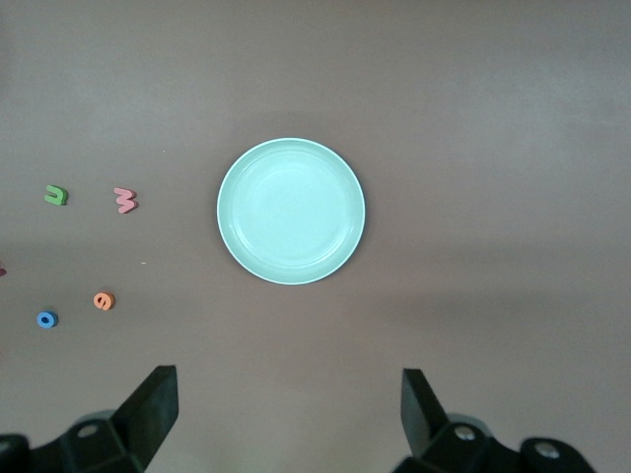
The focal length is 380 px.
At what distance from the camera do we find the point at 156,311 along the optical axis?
0.567m

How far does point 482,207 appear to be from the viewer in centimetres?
53.4

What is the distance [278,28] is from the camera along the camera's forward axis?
0.491m

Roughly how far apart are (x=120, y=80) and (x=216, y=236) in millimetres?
242

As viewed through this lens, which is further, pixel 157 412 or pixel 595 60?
pixel 595 60

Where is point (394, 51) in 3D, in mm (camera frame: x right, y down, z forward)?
(100, -244, 496)

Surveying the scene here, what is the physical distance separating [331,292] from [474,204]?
23.7 cm

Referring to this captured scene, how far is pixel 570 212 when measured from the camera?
1.752ft

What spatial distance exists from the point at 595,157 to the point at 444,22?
0.909 feet

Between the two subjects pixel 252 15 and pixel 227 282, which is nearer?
pixel 252 15

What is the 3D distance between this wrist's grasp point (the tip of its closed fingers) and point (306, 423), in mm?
496

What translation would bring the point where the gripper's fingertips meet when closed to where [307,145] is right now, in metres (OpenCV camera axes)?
(-0.004, -0.181, 0.336)

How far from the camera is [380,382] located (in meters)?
0.585

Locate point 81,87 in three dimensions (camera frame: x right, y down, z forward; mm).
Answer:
(-317, -202, 505)

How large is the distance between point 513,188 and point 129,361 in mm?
621

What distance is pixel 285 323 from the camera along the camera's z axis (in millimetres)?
568

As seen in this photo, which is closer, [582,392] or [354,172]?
[354,172]

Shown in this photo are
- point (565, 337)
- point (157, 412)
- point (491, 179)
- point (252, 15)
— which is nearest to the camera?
point (157, 412)

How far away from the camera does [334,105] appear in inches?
20.05

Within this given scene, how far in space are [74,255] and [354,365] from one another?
444 mm

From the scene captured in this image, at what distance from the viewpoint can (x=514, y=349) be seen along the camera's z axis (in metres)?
0.573

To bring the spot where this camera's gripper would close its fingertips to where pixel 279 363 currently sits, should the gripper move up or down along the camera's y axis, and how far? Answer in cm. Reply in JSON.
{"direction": "down", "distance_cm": 13.1}

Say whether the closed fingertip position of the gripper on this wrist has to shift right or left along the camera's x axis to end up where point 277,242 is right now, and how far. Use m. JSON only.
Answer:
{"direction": "left", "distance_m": 0.046}

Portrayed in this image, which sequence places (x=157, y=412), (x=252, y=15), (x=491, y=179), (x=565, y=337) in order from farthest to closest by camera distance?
(x=565, y=337)
(x=491, y=179)
(x=252, y=15)
(x=157, y=412)

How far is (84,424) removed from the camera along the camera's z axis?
10.8cm

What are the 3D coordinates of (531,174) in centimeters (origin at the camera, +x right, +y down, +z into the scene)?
(29.6, -8.8, 52.5)

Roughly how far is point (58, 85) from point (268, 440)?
1.978ft
